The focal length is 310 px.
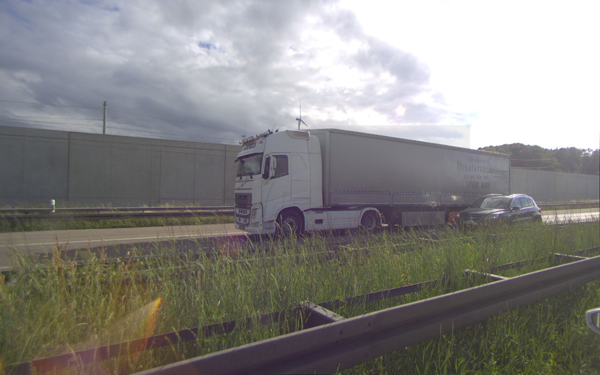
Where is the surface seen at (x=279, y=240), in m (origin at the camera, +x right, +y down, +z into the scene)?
(-0.76, 1.63, 10.32)

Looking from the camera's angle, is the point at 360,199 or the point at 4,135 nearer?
the point at 360,199

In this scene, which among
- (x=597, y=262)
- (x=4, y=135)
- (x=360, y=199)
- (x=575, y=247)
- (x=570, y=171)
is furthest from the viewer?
(x=570, y=171)

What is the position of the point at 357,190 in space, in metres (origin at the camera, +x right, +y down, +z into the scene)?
(2.24, 0.02, 12.61)

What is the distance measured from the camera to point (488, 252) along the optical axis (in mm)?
5162

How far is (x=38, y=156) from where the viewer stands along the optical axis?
1869cm

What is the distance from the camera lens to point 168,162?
22475 millimetres

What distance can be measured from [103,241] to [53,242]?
1470mm

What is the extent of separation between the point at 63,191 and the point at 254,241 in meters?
16.6

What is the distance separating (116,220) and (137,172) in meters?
6.94

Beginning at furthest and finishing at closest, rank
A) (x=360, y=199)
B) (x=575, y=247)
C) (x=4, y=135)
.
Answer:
(x=4, y=135)
(x=360, y=199)
(x=575, y=247)

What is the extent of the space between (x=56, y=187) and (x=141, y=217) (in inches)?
296

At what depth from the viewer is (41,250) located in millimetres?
7899

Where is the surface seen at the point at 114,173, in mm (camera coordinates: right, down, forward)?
(-12646, -1052, 20739)

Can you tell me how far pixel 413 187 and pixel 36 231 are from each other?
16052mm

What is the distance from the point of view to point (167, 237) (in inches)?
419

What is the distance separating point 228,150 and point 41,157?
11.7 meters

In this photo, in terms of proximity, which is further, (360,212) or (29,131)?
(29,131)

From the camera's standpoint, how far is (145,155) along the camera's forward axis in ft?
71.2

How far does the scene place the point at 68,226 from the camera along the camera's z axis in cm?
1421

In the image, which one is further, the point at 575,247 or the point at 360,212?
the point at 360,212

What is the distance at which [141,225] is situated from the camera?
14.9 meters

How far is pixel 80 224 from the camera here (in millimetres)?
14608
